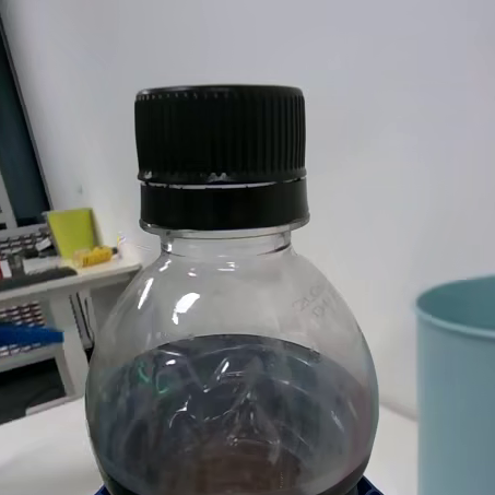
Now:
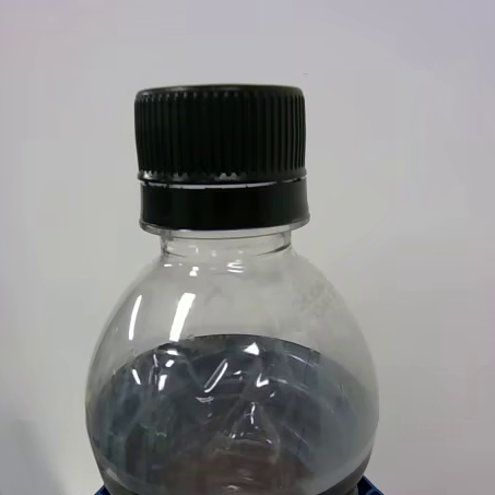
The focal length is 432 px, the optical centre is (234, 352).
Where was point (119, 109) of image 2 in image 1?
out of view
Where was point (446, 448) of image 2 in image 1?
out of view
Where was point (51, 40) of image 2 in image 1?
out of view
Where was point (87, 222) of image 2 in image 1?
out of view
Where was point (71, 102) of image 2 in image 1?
out of view
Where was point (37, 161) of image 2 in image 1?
out of view
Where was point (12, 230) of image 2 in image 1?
[223, 49]
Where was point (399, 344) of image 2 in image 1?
out of view
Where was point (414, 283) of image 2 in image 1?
out of view
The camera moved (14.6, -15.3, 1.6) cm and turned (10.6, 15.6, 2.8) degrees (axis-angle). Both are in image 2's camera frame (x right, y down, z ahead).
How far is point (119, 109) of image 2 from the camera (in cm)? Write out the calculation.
Same point in image 1: out of view, so can't triangulate
Depth by eye ≈ 45.0 cm
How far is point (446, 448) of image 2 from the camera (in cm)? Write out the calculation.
Same point in image 1: out of view, so can't triangulate
Depth by eye ≈ 28.8 cm
